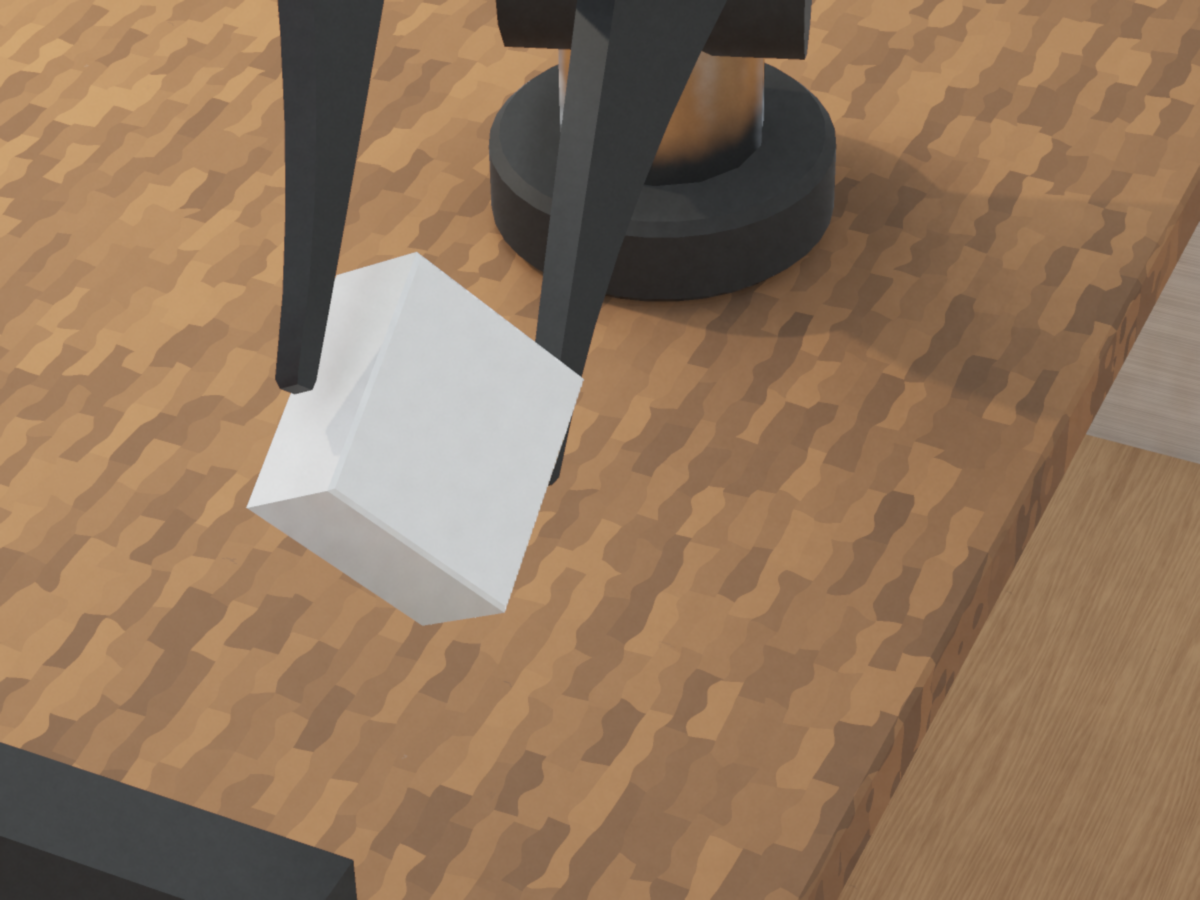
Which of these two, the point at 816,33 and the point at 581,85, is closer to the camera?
the point at 581,85

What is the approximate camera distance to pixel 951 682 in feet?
3.283

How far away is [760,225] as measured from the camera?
3.631 feet

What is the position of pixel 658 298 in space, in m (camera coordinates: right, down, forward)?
(0.021, -0.054, 1.115)

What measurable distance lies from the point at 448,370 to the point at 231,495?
1.532 ft

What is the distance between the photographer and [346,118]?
1.918 feet

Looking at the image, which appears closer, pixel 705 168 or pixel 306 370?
pixel 306 370

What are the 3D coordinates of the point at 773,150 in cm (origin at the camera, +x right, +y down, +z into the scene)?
(6.3, -10.9, 113.3)

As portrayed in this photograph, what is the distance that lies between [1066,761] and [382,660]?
1.129 metres

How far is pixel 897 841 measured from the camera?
1.977 m

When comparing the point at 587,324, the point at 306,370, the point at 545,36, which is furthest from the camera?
the point at 545,36

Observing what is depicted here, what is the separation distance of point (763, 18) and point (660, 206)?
0.277 feet

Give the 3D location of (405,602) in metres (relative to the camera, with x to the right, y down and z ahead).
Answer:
(-0.037, 0.029, 0.594)

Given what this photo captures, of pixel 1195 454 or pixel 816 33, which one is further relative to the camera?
pixel 1195 454

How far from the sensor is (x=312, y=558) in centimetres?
101.3

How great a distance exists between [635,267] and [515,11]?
0.103 meters

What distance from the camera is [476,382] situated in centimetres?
58.7

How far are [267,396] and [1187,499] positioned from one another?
50.26 inches

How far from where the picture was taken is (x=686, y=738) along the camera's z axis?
94.5cm

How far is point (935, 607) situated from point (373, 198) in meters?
0.304

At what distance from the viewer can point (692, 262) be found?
1.106 metres

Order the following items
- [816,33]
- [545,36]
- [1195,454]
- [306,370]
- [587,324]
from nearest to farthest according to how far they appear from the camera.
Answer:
1. [306,370]
2. [587,324]
3. [545,36]
4. [816,33]
5. [1195,454]

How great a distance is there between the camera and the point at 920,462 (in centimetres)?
104.7
